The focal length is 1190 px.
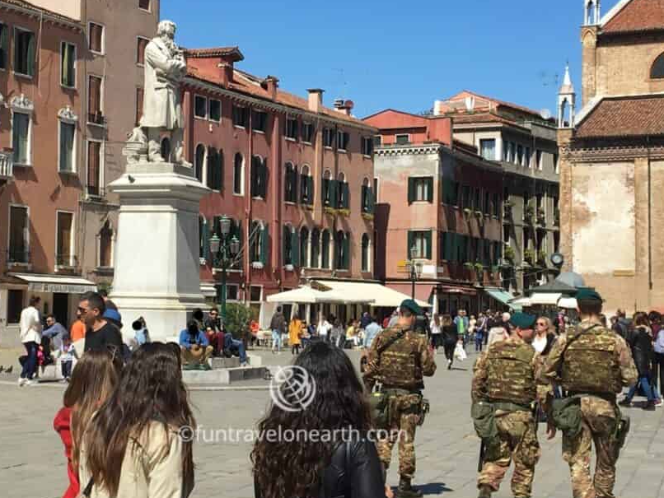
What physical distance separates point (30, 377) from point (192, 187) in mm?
5175

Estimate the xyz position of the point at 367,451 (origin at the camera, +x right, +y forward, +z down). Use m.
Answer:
(0.11, 3.84, 0.65)

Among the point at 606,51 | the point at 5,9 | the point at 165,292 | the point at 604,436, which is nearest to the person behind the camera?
the point at 604,436

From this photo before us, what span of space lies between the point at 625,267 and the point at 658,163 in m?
5.01

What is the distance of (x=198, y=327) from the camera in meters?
21.1

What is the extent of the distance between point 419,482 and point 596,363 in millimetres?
3230

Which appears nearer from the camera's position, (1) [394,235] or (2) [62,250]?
(2) [62,250]

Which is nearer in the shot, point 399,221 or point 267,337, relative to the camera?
point 267,337

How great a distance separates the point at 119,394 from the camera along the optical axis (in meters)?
4.36

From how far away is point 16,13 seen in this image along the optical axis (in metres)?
42.0

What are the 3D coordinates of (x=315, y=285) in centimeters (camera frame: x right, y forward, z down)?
(-67, 4967, 151)

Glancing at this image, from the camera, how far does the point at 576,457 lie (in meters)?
8.73

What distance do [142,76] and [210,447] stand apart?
3653cm

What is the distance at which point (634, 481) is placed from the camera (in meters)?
11.8

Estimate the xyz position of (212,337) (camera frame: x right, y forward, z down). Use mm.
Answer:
(-2375, 23614, 1762)

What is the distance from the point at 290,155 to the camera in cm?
5622

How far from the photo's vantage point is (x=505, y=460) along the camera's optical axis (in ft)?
29.4

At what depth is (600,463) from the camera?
8.79 m

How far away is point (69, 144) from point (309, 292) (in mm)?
10808

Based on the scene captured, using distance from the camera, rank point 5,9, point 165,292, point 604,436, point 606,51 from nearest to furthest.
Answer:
point 604,436 → point 165,292 → point 5,9 → point 606,51

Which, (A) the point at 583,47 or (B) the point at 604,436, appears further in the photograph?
(A) the point at 583,47

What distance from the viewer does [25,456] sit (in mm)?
12398

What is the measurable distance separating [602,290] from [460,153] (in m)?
14.4
